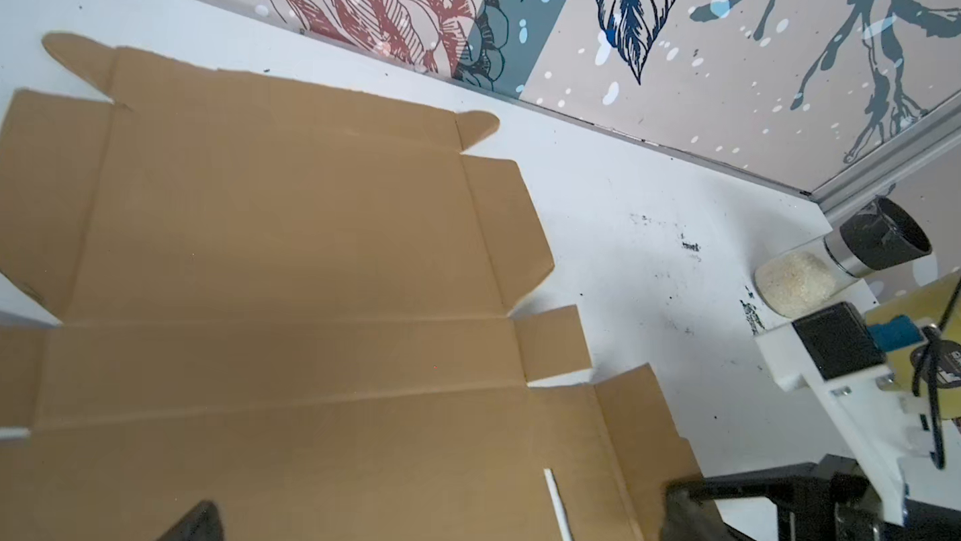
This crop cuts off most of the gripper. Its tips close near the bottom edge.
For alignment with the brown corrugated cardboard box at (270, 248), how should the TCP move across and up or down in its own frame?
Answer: It's 11.0 centimetres left and 4.1 centimetres down.
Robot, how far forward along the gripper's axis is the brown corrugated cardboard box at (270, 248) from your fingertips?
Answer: 21.4 centimetres.
